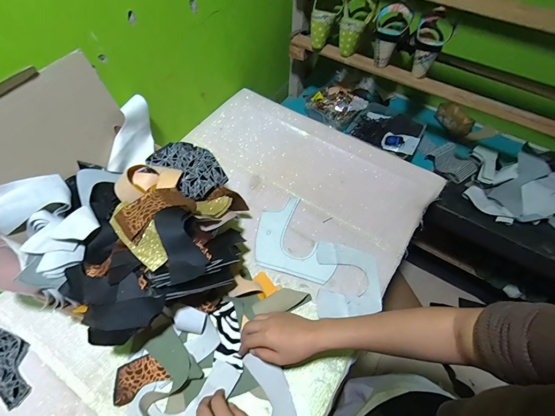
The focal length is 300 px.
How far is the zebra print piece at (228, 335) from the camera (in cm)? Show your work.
Edge pixels: (225, 299), (232, 366)
Actual size ≈ 11.7 cm
Size in the image = sqrt((232 - 225)^2 + (366 - 299)^2) = 67 px
Distance = focal length * actual size / size in the image = 300 * 11.7 / 67 = 52.4 cm
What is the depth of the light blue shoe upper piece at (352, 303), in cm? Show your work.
Edge pixels: (344, 245), (344, 317)
Actual size ≈ 14.4 cm
Size in the image = 317 - 245 = 72 px
Distance = focal length * actual size / size in the image = 300 * 14.4 / 72 = 60.0 cm
